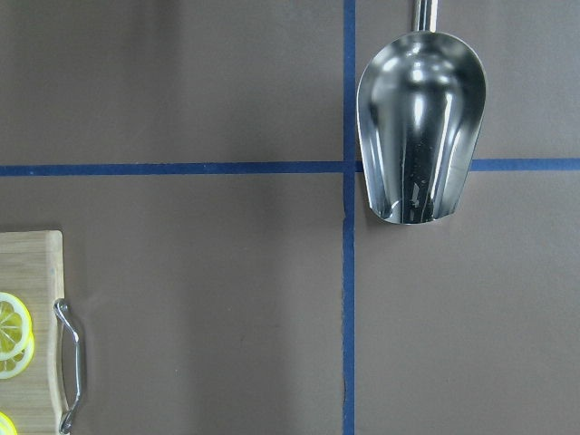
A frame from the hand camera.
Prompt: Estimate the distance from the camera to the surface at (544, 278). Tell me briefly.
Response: The depth is 14.1 inches.

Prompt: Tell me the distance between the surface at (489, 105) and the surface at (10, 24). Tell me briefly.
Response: Somewhere around 17.4 inches.

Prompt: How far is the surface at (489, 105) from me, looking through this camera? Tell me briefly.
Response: The surface at (489, 105) sits about 14.1 inches away.

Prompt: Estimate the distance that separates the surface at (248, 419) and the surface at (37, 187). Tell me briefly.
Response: Straight line: 11.3 inches.

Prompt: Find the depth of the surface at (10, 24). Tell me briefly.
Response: Depth: 15.3 inches.

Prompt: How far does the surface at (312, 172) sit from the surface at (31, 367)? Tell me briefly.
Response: I get 11.8 inches.

